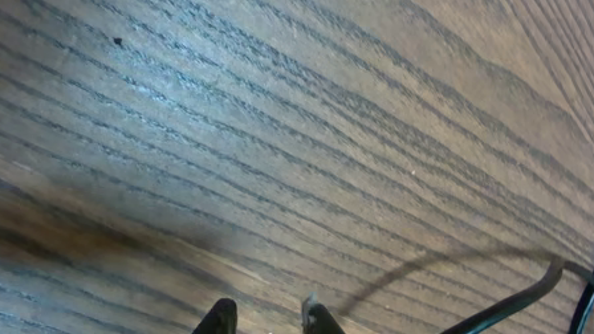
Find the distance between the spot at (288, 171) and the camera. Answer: around 0.122 m
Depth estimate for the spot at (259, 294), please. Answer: around 0.127 m
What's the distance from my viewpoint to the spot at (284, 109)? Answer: around 0.116 m
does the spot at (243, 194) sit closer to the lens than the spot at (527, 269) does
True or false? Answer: true
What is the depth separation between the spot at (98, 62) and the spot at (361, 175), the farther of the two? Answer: around 0.046 m
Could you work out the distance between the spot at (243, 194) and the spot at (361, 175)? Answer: around 0.040 m
